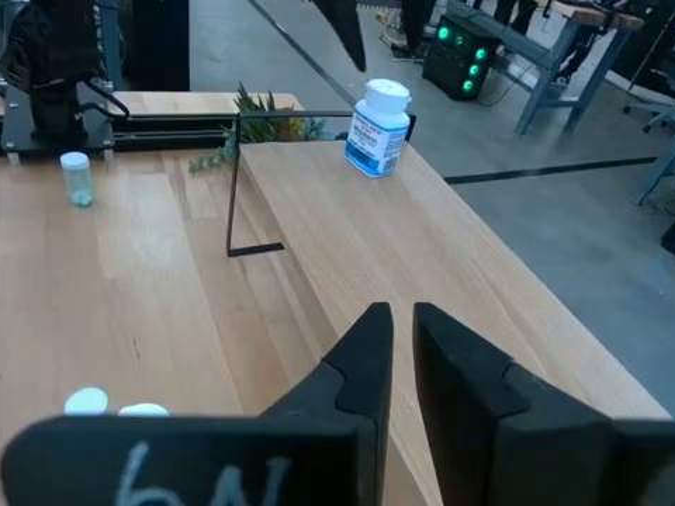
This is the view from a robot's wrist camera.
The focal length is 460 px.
* **length of the bottle @ (378, 127):** 9.3 centimetres
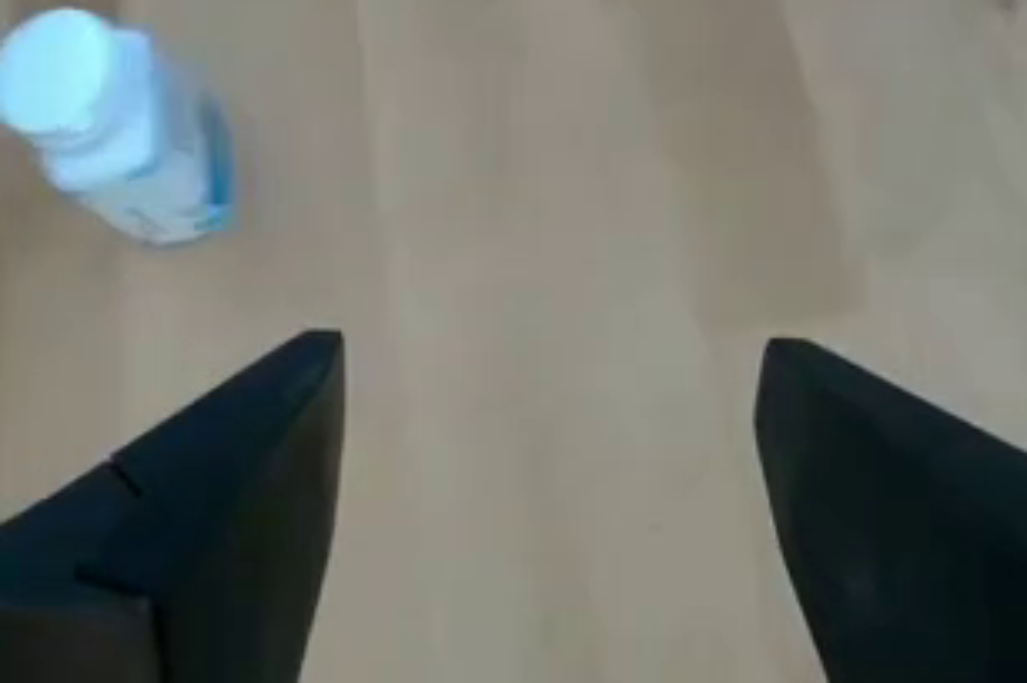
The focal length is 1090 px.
* **length of the white bottle @ (118, 118):** 9.0 centimetres
